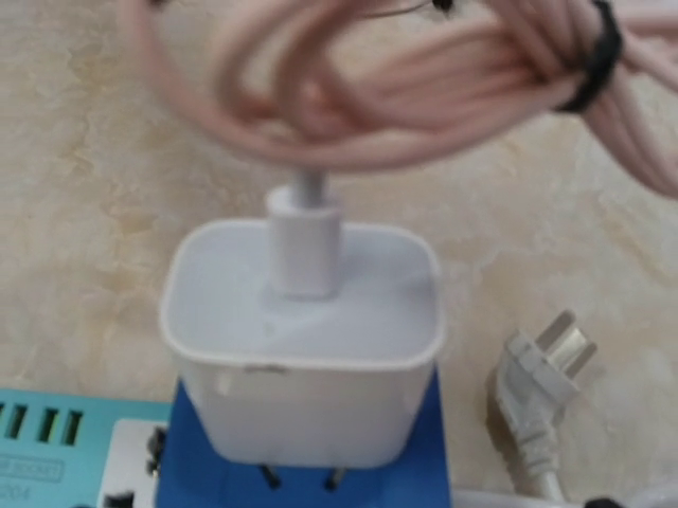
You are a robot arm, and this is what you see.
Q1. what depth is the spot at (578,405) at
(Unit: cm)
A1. about 20.8cm

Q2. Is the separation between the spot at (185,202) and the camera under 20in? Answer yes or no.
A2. yes

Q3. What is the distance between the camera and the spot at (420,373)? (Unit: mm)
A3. about 75mm

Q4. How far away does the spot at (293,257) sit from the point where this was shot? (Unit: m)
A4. about 0.075m

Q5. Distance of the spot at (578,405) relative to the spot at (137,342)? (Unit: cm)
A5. about 18.9cm

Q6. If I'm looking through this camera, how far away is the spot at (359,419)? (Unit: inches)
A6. about 3.3in

